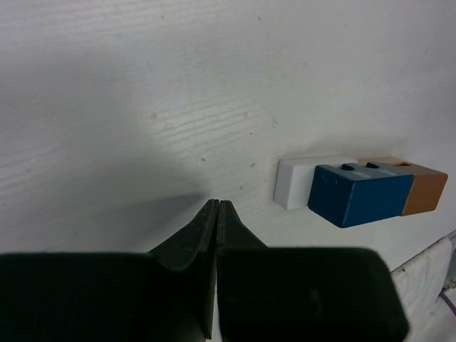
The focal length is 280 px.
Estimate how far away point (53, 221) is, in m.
0.136
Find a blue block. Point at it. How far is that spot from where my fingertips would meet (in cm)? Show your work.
Where the fingertips would meet: pixel (217, 219), depth: about 14.8 cm
Blue block: pixel (352, 195), depth: about 15.8 cm
Forward = object depth - fingertip depth = 15.8 - 14.8 = 1.0 cm
Right of the fingertips: about 7.7 cm
Down from the fingertips: about -1.2 cm
Total distance = sqrt(forward^2 + right^2 + down^2) = sqrt(1.0^2 + 7.7^2 + (-1.2)^2) = 7.9 cm
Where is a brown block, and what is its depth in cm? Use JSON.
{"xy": [429, 182], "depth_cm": 19.1}
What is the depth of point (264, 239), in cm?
21.2
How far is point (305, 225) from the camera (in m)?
0.228
